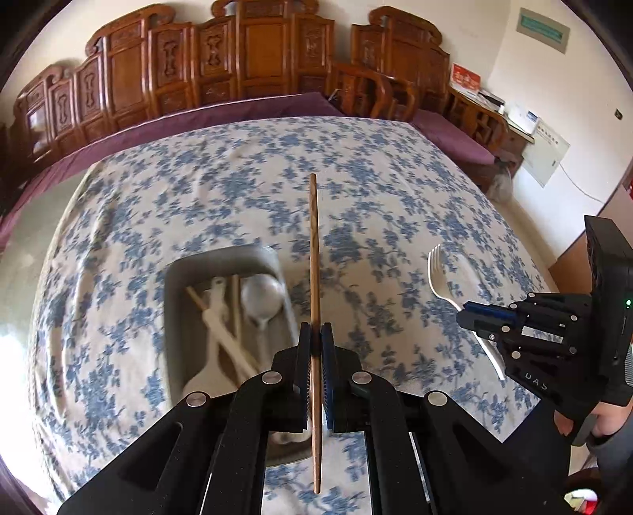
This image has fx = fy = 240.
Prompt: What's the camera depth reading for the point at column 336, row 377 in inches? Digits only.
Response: 3.1

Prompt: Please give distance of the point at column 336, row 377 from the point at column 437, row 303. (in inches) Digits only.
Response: 10.4

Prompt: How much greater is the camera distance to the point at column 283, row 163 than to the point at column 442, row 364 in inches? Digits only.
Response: 7.0

